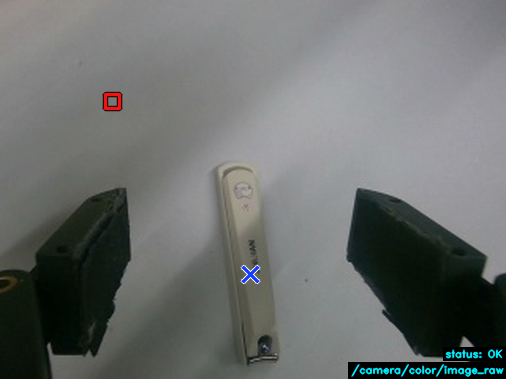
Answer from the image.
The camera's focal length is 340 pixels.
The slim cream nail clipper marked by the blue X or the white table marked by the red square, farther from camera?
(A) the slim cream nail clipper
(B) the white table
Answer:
B
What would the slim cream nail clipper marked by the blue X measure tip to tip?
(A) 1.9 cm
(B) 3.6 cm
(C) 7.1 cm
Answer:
C
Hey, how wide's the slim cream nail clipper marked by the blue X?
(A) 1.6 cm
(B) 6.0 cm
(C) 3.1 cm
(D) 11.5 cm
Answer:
A
